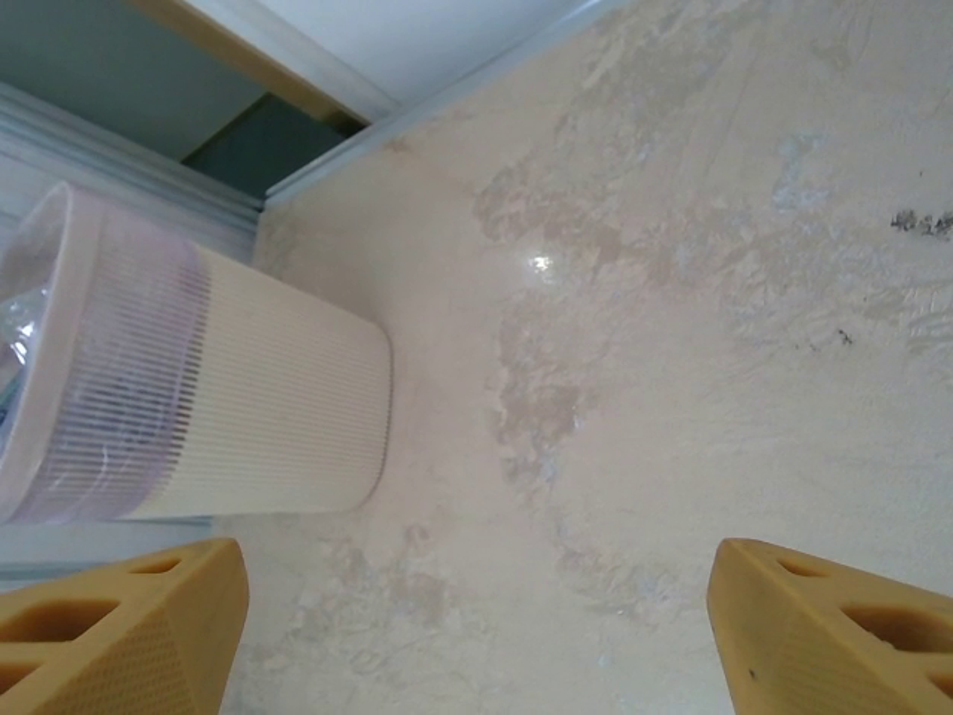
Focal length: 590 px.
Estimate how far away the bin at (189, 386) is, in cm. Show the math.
True size ≈ 21.8 cm
Edge pixels: (195, 243), (195, 514)
Apparent size = 514 - 243 = 271 px
Distance from the camera = focal length * true size / apparent size = 590 * 21.8 / 271 = 47.5 cm
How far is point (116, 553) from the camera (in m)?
0.750
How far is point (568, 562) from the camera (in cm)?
41.7
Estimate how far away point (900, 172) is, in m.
0.335
